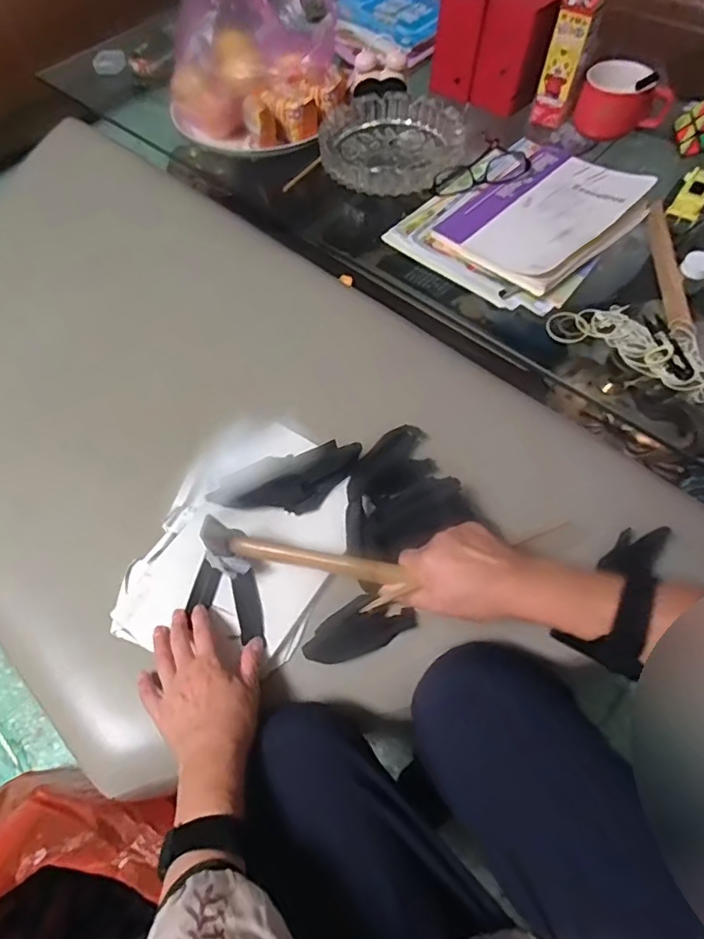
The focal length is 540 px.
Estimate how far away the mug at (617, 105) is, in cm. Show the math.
Edge pixels: (576, 100), (674, 100)
Real span ≈ 15.0 cm
Apparent span = 674 − 576 = 98 px
Depth = focal length × real span / apparent span = 540 × 15.0 / 98 = 82.7 cm
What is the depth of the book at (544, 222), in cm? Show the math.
Edge pixels: (431, 239), (656, 179)
Real span ≈ 31.9 cm
Apparent span = √((656 − 431)² + (239 − 179)²) = 233 px
Depth = focal length × real span / apparent span = 540 × 31.9 / 233 = 73.9 cm
